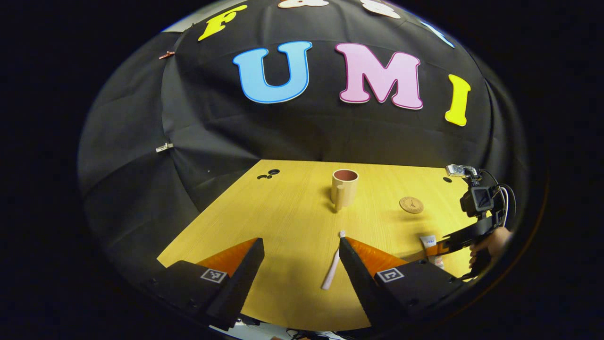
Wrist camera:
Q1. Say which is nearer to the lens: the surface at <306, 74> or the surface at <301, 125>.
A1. the surface at <306, 74>

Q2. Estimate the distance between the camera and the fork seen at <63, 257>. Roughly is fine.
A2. I can't answer that: there isn't a fork in the photo.

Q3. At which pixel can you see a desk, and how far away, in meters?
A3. <283, 212>, 0.43 metres

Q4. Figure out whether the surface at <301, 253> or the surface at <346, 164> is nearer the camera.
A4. the surface at <301, 253>

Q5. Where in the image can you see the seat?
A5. This photo doesn't show any seat.

